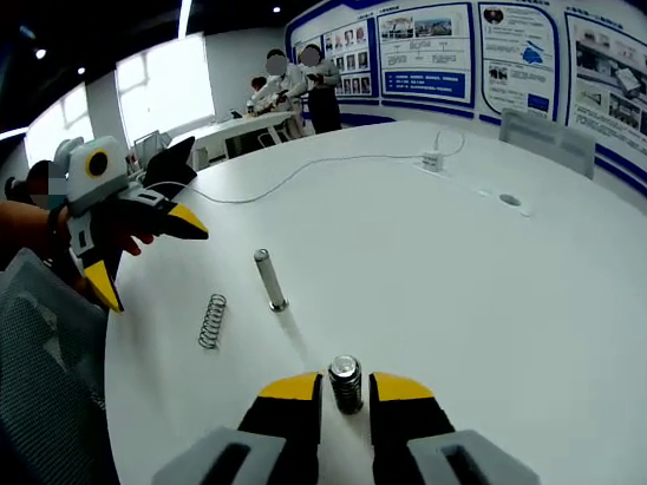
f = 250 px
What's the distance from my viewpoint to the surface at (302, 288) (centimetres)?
Approximately 22.7cm.

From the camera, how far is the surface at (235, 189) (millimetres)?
The depth is 475mm.

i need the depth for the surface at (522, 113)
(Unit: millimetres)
Close to 629mm.

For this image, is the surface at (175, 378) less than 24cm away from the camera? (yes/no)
yes

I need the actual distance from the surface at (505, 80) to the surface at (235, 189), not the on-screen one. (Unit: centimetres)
215.8cm or so.

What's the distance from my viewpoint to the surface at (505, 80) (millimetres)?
Estimated at 1268mm.

